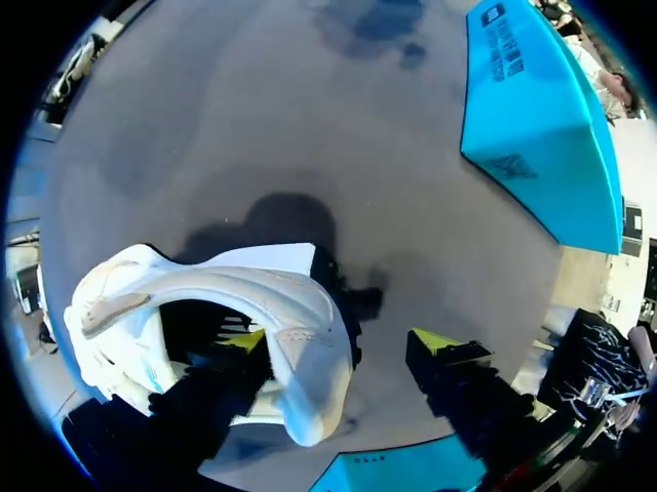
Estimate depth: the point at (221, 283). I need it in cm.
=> 7.9 cm
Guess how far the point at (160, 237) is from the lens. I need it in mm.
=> 135 mm
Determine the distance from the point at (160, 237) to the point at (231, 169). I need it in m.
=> 0.086 m
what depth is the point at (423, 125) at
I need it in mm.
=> 165 mm
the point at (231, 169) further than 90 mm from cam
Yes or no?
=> yes
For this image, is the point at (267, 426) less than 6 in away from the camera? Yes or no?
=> no
